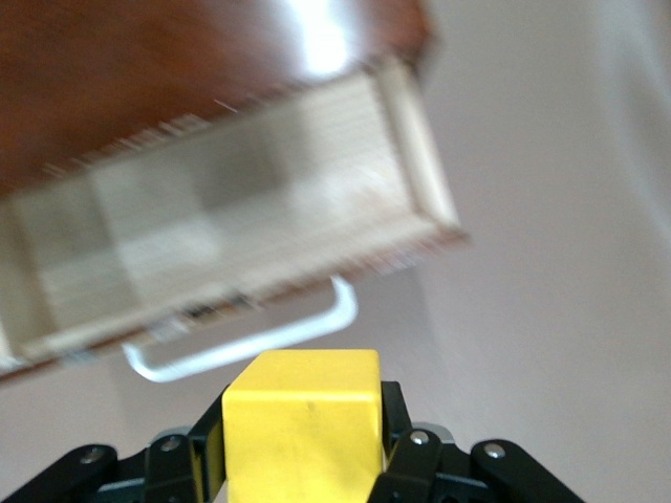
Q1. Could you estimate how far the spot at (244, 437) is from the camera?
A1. About 12.6 cm.

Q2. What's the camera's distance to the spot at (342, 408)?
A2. About 12.3 cm.

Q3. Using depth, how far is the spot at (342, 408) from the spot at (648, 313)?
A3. About 43.9 cm.

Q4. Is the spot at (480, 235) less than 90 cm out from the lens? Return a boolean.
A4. True

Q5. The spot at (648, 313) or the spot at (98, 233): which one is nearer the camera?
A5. The spot at (98, 233).

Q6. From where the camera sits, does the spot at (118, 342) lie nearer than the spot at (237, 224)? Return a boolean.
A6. True

